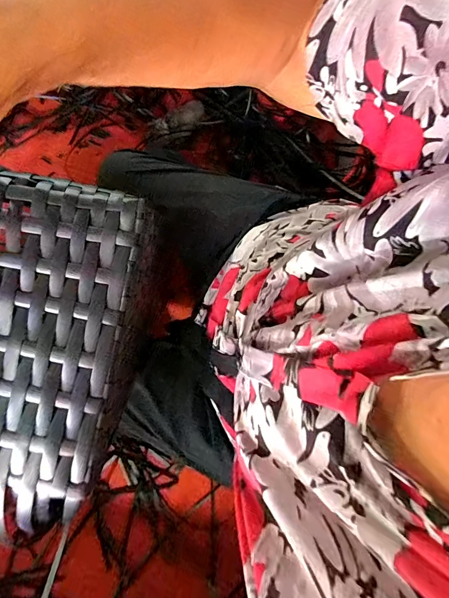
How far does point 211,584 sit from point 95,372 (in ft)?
2.797

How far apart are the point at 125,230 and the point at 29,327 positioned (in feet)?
0.272

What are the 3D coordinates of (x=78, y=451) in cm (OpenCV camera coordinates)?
(-9.1, 8.6, 22.6)

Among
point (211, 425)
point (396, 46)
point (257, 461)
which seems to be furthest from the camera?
point (211, 425)

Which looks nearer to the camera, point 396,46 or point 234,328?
point 396,46

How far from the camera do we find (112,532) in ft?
2.880

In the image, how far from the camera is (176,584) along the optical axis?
0.894 meters

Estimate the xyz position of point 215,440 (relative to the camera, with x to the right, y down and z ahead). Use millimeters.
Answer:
(-17, 149, 445)

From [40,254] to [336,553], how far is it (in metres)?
0.231

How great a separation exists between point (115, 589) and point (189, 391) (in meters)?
0.661

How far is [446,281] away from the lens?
18.6 centimetres

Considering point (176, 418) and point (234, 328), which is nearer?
point (234, 328)

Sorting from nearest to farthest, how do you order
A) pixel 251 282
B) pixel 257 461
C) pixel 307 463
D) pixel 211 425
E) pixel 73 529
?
pixel 307 463 < pixel 257 461 < pixel 251 282 < pixel 211 425 < pixel 73 529

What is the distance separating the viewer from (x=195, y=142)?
2.959ft

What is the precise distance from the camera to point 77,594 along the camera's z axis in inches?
33.70

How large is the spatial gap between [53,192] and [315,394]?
206 mm

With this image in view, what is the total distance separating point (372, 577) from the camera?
0.216 m

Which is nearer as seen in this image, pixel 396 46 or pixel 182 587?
pixel 396 46

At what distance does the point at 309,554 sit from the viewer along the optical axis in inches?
9.06

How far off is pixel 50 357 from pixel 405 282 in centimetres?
21.1

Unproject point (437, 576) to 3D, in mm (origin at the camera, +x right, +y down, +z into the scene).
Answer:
(83, 105, 181)

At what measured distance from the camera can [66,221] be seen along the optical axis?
0.193 m

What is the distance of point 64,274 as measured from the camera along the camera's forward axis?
202 mm
